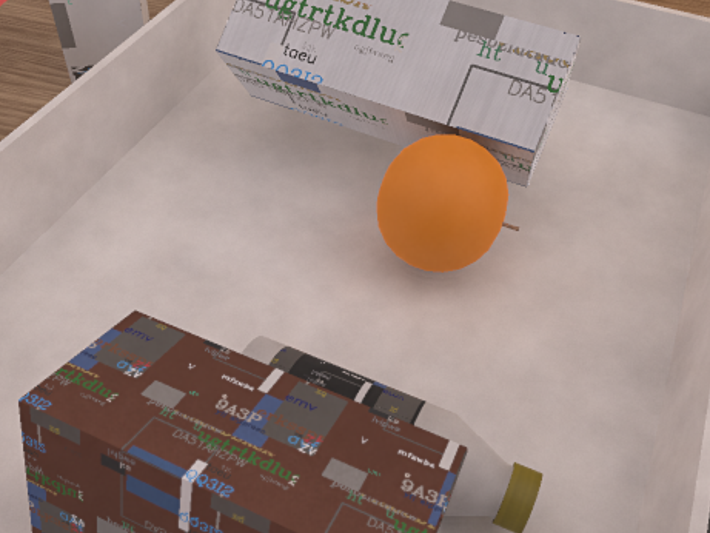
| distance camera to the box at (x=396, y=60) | 17.4 inches |
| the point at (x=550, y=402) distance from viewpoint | 15.8 inches |
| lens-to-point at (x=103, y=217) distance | 18.8 inches |
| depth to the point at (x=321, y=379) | 13.4 inches |
